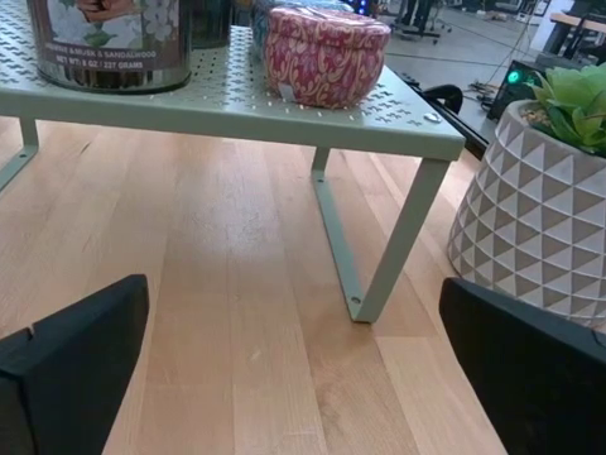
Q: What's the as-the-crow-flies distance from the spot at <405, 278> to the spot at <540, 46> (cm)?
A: 383.1 centimeters
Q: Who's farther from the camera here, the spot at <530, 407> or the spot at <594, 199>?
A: the spot at <594, 199>
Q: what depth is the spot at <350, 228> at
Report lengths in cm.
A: 37.0 centimeters
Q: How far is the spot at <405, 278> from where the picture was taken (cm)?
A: 32.6 centimeters
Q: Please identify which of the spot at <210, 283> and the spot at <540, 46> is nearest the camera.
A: the spot at <210, 283>
